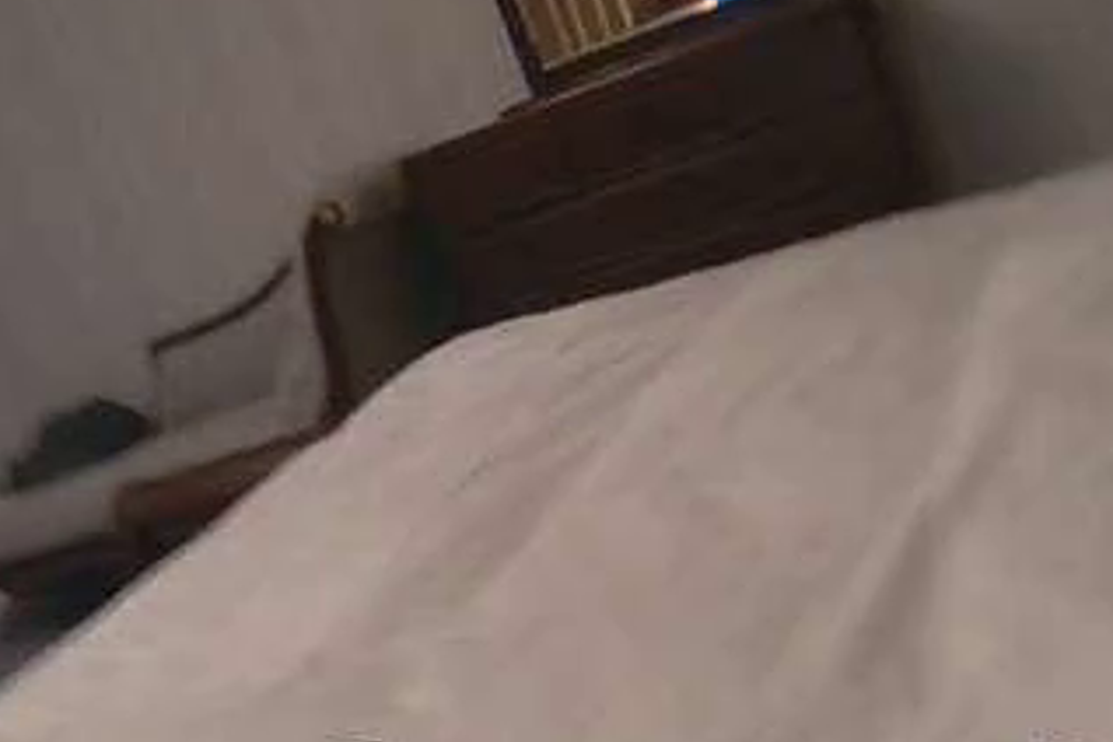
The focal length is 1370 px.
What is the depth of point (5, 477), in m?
4.048
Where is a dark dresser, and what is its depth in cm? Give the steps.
Location: (757, 134)
Edge pixels: (425, 230), (890, 91)
Size in the image = √((890 - 425)² + (230 - 91)²) = 485 px
Physical size ≈ 111.4 cm
Depth = focal length × physical size / size in the image = 1370 × 111.4 / 485 = 314.7 cm
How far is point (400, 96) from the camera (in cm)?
363.5
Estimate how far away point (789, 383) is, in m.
0.980
